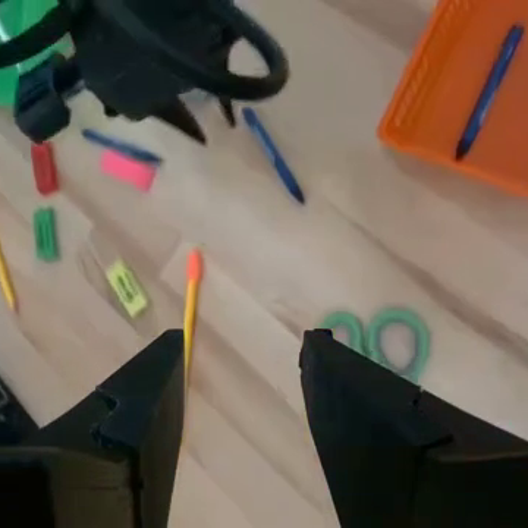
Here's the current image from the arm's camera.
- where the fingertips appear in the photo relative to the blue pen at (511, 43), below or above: below
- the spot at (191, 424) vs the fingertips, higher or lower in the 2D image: lower
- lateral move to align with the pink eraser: 7.8 cm to the left
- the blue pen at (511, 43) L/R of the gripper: right
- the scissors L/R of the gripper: right
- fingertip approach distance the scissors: 20.2 cm
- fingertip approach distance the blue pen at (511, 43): 22.8 cm
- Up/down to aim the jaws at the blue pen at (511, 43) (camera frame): up
